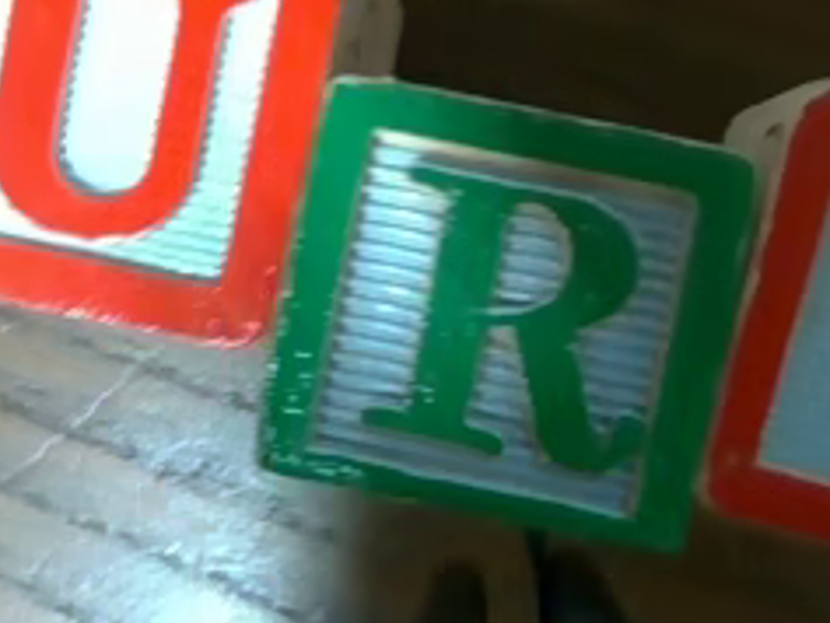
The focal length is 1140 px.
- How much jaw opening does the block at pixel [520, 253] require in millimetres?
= 29
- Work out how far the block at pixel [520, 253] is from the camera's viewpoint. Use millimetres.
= 76
